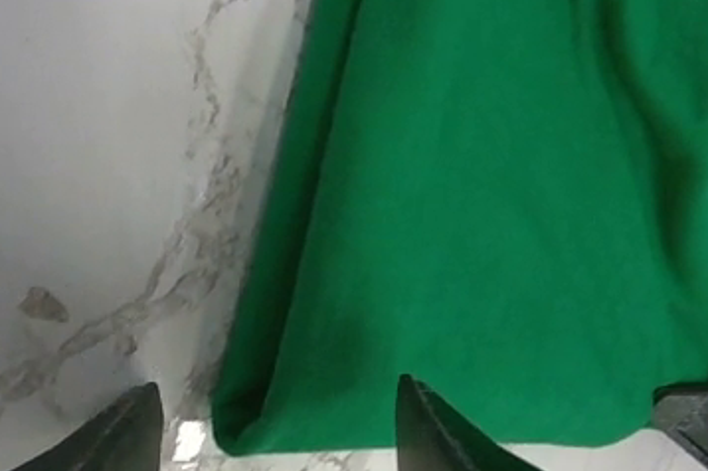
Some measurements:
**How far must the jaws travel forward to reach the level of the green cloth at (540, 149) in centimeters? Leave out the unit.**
7.0

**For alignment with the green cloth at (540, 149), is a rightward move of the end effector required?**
yes

